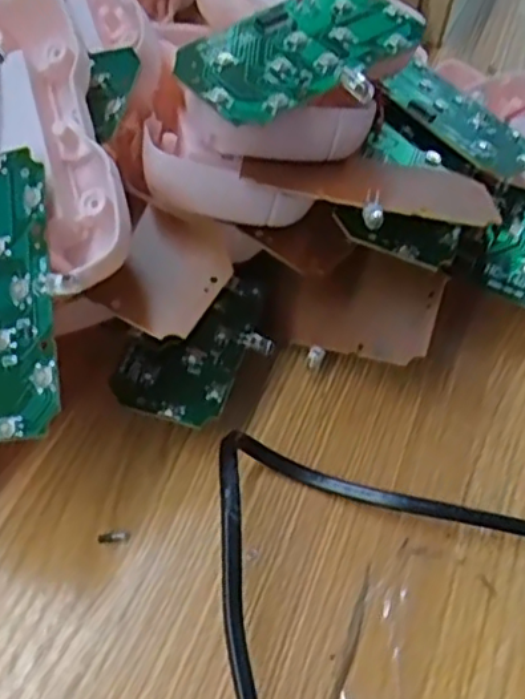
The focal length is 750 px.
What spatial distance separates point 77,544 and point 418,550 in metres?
0.103

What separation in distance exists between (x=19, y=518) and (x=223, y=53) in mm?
148

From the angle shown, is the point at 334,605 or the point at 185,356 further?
the point at 185,356

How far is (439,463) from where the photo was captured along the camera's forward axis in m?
0.249

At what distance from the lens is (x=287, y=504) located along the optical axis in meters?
0.235

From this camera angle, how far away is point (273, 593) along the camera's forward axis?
8.50 inches

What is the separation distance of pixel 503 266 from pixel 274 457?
10.8 cm

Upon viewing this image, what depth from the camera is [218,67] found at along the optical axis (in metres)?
0.209

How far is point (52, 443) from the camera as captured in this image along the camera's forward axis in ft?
0.788

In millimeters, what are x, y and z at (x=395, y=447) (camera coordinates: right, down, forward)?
(45, 33, 253)

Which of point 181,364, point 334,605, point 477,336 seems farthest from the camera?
point 477,336

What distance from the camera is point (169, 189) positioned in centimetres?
22.0

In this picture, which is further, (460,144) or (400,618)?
(460,144)

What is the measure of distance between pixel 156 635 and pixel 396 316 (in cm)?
12.6

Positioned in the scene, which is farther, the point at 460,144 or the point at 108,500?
the point at 460,144

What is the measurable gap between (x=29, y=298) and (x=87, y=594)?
0.282ft

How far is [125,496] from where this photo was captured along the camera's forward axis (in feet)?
0.755

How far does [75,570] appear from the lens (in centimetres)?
21.4

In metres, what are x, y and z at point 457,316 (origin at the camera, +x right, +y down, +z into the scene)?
(0.073, -0.012, 0.282)

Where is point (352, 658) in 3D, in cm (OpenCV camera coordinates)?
(2.5, 8.6, 20.4)

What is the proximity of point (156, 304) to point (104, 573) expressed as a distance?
0.079 meters

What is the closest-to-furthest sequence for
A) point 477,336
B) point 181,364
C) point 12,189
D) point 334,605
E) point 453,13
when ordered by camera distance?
point 12,189 < point 334,605 < point 181,364 < point 477,336 < point 453,13

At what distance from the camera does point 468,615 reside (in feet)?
0.705
